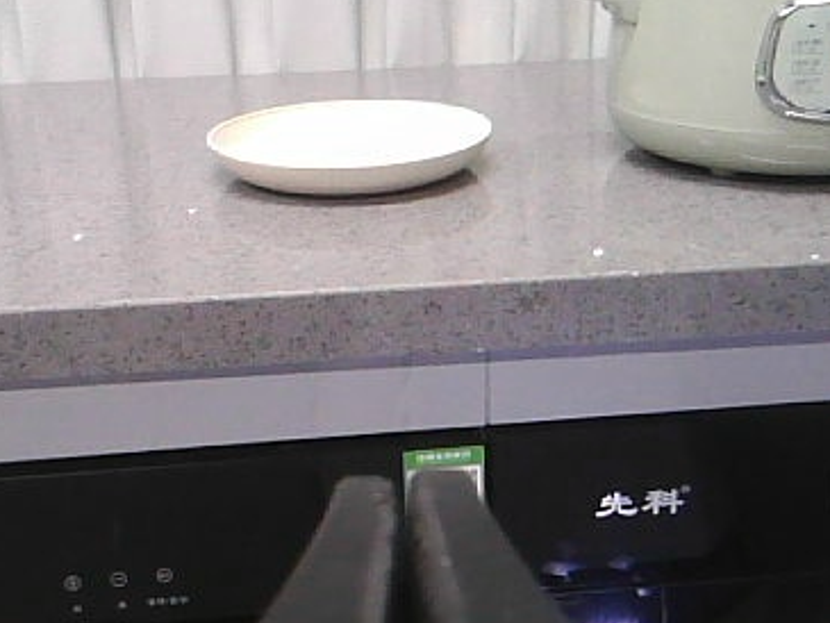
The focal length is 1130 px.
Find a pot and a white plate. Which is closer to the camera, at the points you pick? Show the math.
Pot: at (749, 69), depth ≈ 67.8 cm
White plate: at (360, 144), depth ≈ 83.5 cm
Depths: 67.8 < 83.5
Closer: pot
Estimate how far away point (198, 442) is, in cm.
60.4
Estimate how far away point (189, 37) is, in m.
1.159
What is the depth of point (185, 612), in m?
0.640
